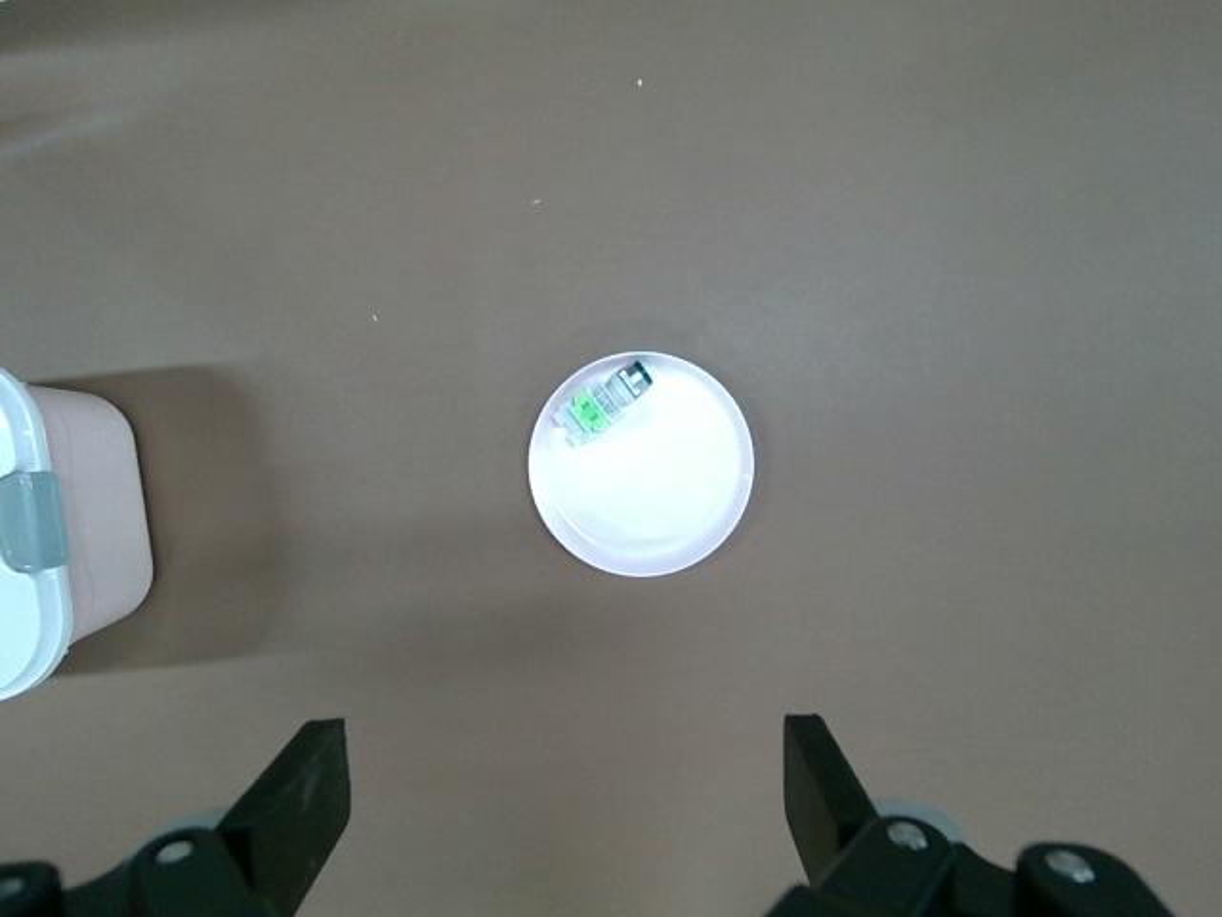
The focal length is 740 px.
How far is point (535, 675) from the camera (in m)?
0.638
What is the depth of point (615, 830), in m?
0.642
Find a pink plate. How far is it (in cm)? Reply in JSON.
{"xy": [669, 518], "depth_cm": 62.2}
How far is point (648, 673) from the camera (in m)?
0.634
